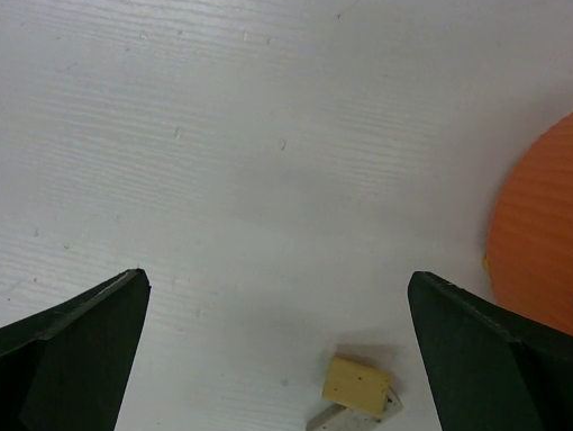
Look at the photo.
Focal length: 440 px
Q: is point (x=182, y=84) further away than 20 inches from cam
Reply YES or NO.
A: NO
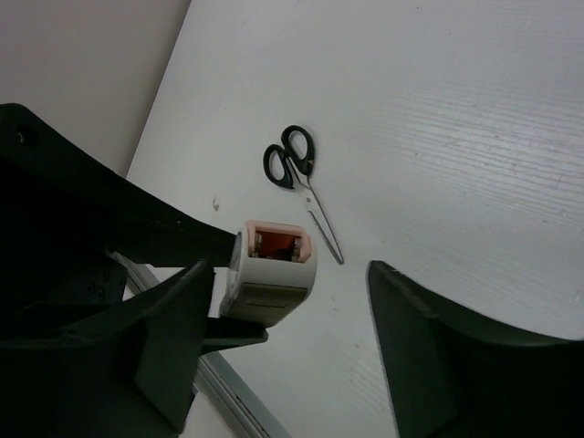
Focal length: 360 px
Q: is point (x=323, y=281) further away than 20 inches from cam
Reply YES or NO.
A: NO
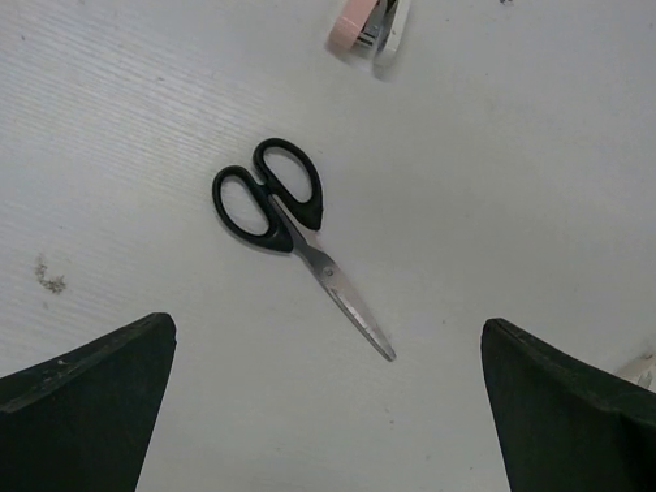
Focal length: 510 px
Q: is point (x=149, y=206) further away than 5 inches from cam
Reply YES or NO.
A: YES
